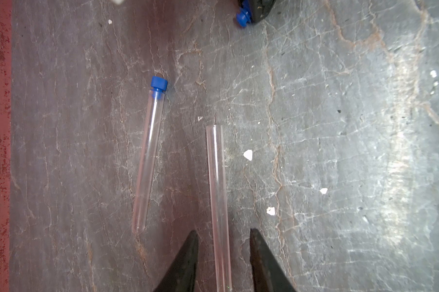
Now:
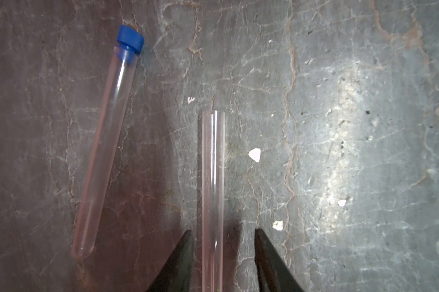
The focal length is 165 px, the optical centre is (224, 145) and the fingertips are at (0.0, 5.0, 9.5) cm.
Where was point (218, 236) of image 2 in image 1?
[224, 224]
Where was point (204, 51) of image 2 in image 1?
[206, 82]
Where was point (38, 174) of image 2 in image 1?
[112, 178]
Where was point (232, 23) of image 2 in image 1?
[224, 58]
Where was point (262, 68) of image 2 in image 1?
[248, 87]
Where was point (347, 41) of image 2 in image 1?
[314, 55]
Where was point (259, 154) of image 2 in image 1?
[251, 154]
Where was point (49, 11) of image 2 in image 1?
[114, 73]
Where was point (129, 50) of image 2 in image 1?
[158, 91]
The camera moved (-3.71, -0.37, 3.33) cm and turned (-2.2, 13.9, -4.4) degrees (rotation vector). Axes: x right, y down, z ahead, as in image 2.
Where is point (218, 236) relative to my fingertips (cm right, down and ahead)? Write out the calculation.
Same point in image 1: (224, 224)
Lens distortion: small
Without the rotation = (224, 224) rotated by (2.2, -13.9, 4.4) degrees = (178, 217)
Disparity in x = 178 − 218 = -40 px
Pixels from centre = 178 − 224 = -46 px
Depth = (focal length × move right − pixels from centre × move ahead) / disparity = (165 × (-3.71) − (-46) × 3.33) / (-40) = (-612.15 − (-153.18)) / (-40) = -458.97 / (-40) = 11.5 cm
Right of the camera ≈ -0.4 cm
Down from the camera ≈ 6.0 cm
From the fingertips = (right, down, depth) − fingertips = (-0.4, 6.0, 11.5) − (0.0, 5.0, 9.5) = (-0.4, 1.0, 2.0) cm
If I closed now, would that point be between the fingertips? maybe
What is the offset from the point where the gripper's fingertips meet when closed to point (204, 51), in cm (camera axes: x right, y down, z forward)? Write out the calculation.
Same point in image 1: (206, 82)
Lens distortion: small
Without the rotation = (206, 82) rotated by (2.2, -13.9, 4.4) degrees = (169, 68)
Disparity in x = 169 − 204 = -35 px
Pixels from centre = 169 − 224 = -55 px
Depth = (focal length × move right − pixels from centre × move ahead) / disparity = (165 × (-3.71) − (-55) × 3.33) / (-35) = (-612.15 − (-183.15)) / (-35) = -429 / (-35) = 12.3 cm
Right of the camera ≈ -1.5 cm
Down from the camera ≈ -6.6 cm
From the fingertips = (right, down, depth) − fingertips = (-1.5, -6.6, 12.3) − (0.0, 5.0, 9.5) = (-1.5, -11.6, 2.8) cm
If I closed now, would that point be between the fingertips? no
